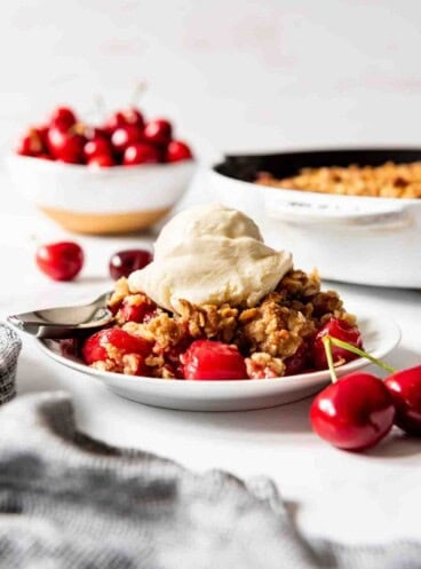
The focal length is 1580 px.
Input: Next: overall length of the bowl of fresh cherries located at x=103, y=171.
Output: ~11.8 cm
Input: What would the scoop of vanilla ice cream measure tip to tip?
Output: ~7.2 cm
Input: Estimate how far the silver spoon located at x=64, y=319 lies from the scoop of vanilla ice cream located at x=211, y=260 in the physical scene.
Output: ~7.8 cm
